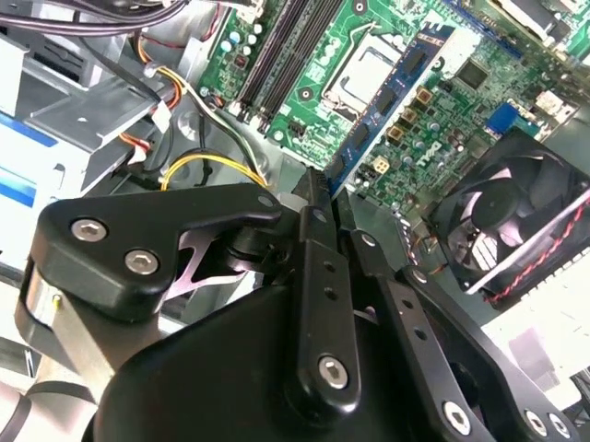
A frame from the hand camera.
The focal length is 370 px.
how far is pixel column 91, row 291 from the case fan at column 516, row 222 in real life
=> approx. 9.2 inches
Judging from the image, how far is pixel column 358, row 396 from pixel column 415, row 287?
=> approx. 2.2 inches
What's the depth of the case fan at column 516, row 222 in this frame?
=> approx. 8.7 inches
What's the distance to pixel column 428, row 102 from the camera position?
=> approx. 11.8 inches
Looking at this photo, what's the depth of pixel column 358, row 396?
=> approx. 2.4 inches
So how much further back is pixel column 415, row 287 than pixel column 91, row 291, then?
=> approx. 1.7 inches
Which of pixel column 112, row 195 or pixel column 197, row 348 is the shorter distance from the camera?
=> pixel column 197, row 348
